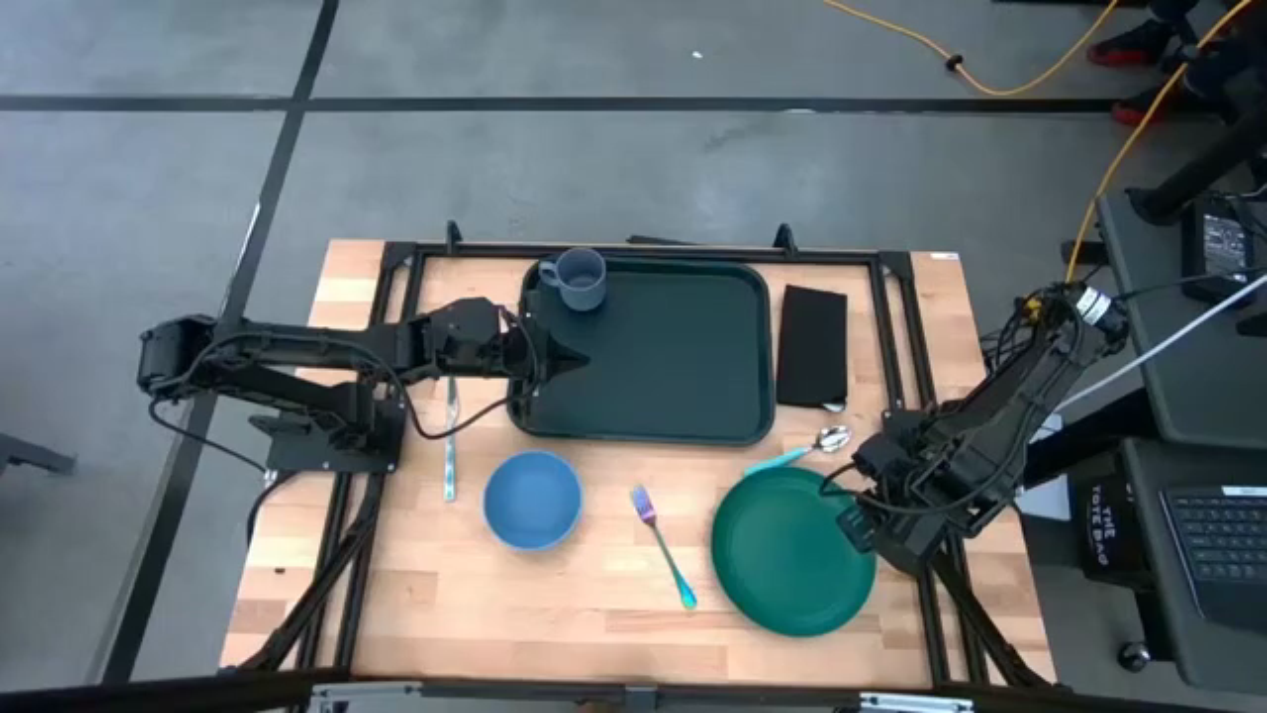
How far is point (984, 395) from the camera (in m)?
0.849
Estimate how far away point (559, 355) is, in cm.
88.4
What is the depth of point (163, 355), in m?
0.694
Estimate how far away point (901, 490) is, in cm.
76.9
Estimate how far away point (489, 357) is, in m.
0.819
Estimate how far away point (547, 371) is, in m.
0.850
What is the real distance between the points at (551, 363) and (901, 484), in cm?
46.9
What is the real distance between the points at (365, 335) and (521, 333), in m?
0.188
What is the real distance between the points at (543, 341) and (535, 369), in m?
0.058
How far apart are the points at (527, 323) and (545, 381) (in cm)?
9.5
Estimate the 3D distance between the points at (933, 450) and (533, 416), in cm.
53.1
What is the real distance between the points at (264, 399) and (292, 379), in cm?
4.5
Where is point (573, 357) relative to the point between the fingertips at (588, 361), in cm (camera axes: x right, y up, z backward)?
-2.1, 0.6, 1.5
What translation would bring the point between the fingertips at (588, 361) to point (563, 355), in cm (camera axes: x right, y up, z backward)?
-3.5, 0.8, 2.0
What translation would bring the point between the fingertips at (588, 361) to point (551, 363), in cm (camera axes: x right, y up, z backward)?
-4.7, -0.2, 5.0
